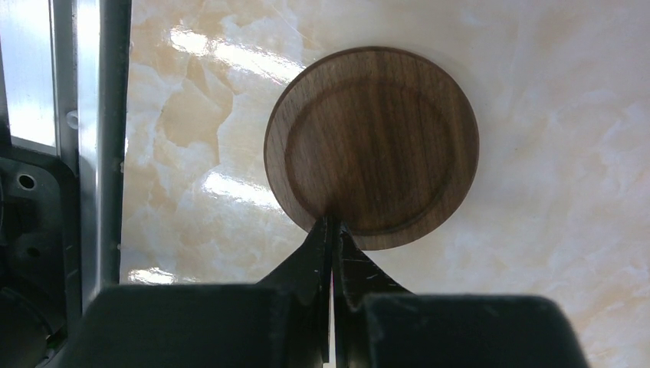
Measure the surface at x=58, y=128 to the surface at x=417, y=193, straight line. Answer in a sentence.
The distance is about 0.161 meters.
I'd like the distance from the camera to the surface at x=467, y=239. Tell me briefly.
Around 0.161 meters.
Does the surface at x=58, y=128 or the surface at x=437, y=27 sit farther from the camera? Answer in a sentence.
The surface at x=58, y=128 is the more distant one.
Tell me if the surface at x=32, y=306 is farther away than the surface at x=417, y=193. Return a boolean.
true
Does the camera see the surface at x=85, y=241 at a greater distance than the surface at x=386, y=173? Return a boolean.
true
How far is the surface at x=467, y=239 to the surface at x=386, y=173? Tell me briefly.
roughly 0.057 meters
